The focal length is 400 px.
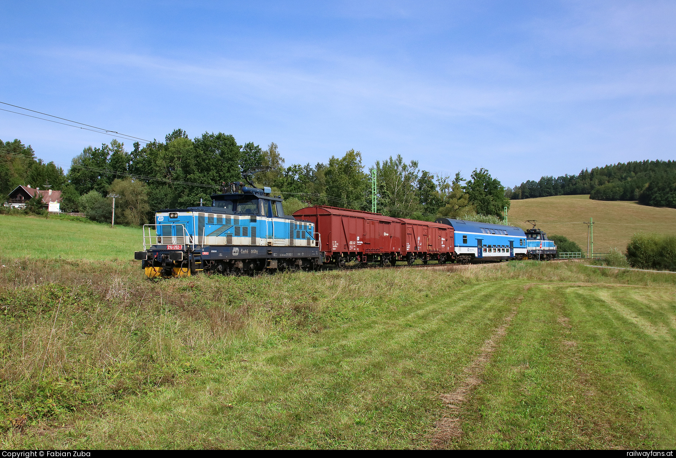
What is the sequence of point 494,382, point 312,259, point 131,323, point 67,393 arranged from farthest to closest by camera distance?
point 312,259
point 131,323
point 494,382
point 67,393

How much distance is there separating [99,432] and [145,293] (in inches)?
227

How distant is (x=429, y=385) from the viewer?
645cm

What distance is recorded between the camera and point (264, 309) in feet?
34.2

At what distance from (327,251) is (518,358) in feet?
54.5

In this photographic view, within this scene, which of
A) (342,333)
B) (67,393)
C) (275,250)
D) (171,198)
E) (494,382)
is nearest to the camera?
(67,393)

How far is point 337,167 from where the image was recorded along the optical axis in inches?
2672

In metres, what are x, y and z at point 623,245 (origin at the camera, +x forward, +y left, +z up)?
(77.00, -54.82, -3.21)

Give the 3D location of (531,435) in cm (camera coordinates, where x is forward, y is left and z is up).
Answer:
(493, -237, -253)

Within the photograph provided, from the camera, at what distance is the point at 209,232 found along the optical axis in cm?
1593

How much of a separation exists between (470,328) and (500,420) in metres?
5.69

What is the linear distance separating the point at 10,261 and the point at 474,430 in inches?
866

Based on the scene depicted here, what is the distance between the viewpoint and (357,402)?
5676 millimetres

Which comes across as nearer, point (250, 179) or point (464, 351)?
point (464, 351)

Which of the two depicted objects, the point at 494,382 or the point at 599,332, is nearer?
the point at 494,382

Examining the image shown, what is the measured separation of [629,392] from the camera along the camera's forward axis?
6.58m

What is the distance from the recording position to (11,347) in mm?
6336

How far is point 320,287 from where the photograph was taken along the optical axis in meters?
13.7

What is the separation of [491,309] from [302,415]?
416 inches

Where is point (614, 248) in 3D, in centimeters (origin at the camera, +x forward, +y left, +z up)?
(5738, -3959, -279)

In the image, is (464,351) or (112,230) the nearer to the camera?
(464,351)

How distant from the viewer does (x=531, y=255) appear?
5438 cm

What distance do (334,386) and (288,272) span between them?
38.4 feet
